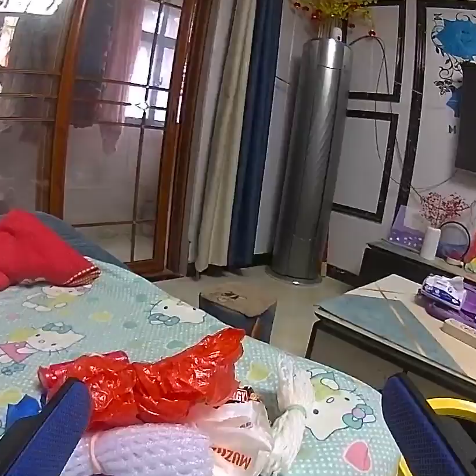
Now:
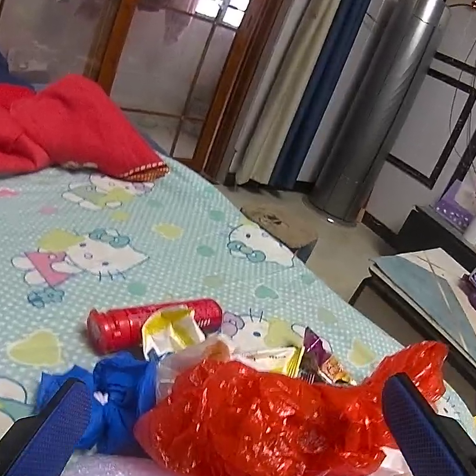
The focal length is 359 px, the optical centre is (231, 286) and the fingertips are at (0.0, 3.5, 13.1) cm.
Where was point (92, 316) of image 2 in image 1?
[39, 371]
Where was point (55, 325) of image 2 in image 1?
[19, 383]
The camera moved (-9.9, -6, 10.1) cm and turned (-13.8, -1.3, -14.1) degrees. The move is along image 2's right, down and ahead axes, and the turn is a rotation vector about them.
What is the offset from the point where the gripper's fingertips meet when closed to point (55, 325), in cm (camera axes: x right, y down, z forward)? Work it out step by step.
Same point in image 1: (19, 383)
Lens distortion: too large to triangulate
Estimated depth: about 23.5 cm
Right of the camera: about -12.7 cm
Down from the camera: about 2.8 cm
From the fingertips = (right, down, depth) - fingertips = (-12.7, 2.8, 23.5) - (0.0, 3.5, 13.1) = (-12.7, -0.7, 10.4) cm
If I closed now, would that point be between the fingertips? no
